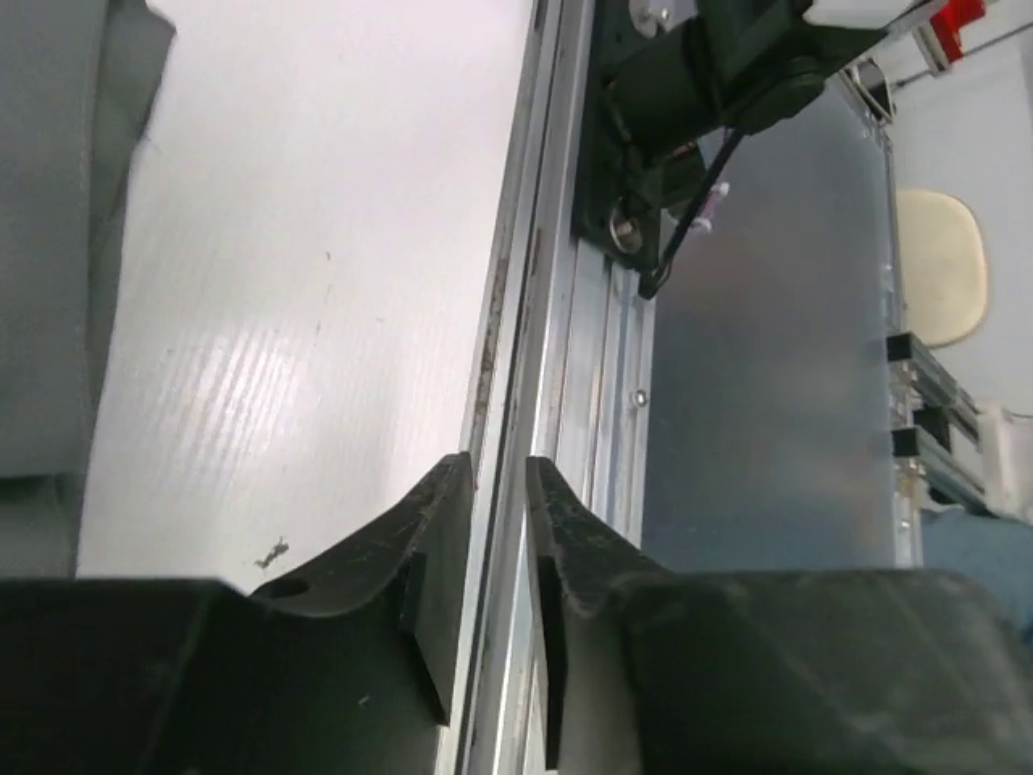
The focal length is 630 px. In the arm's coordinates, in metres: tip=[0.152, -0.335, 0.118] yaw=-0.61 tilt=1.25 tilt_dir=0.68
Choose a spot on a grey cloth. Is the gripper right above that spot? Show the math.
Grey cloth: at (81, 60)
Spot straight below the gripper: (311, 501)
Gap right in the image ≈ -0.091 m
Gap up in the image ≈ 0.136 m
Image right, in the arm's axes = (cos(yaw), sin(yaw)) = (cos(-0.61), sin(-0.61)) = (0.820, -0.573)
Image up, in the arm's axes = (-sin(yaw), cos(yaw)) = (0.573, 0.820)
Move = gap right × image right + gap up × image up = -0.091 × (0.820, -0.573) + 0.136 × (0.573, 0.820) = (0.003, 0.164) m
New position = tip + move = (0.152, -0.335) + (0.003, 0.164) = (0.155, -0.171) m
Distance to move = √(0.003² + 0.164²) = 0.164 m
Lined up (within 0.02 m)? 0.164 ≥ 0.02, so no
